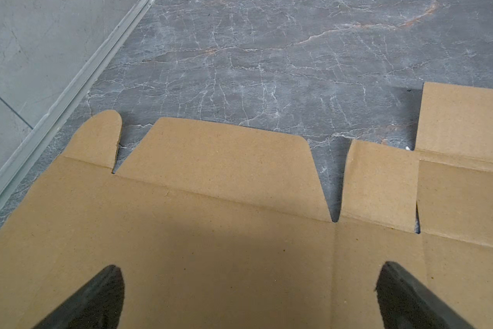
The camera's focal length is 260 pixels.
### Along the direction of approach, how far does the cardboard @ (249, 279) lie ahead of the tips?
1.4in ahead.

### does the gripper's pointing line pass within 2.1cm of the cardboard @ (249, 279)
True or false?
false

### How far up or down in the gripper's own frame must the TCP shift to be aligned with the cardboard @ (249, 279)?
It's 1.9in down.

